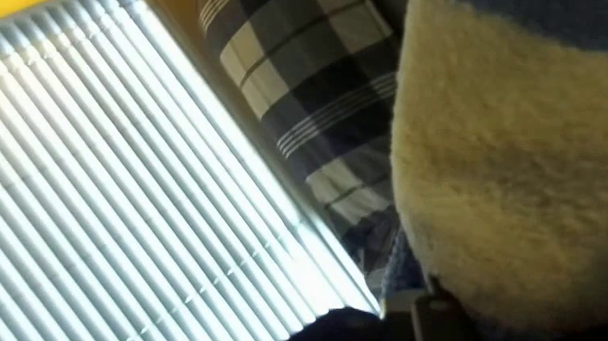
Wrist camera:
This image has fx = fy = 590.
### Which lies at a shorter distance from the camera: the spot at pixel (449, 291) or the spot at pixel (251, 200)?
Should be the spot at pixel (449, 291).

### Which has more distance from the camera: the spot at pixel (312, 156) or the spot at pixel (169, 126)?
The spot at pixel (169, 126) is deeper.

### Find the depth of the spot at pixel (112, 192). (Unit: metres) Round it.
I'd say 1.7 metres.

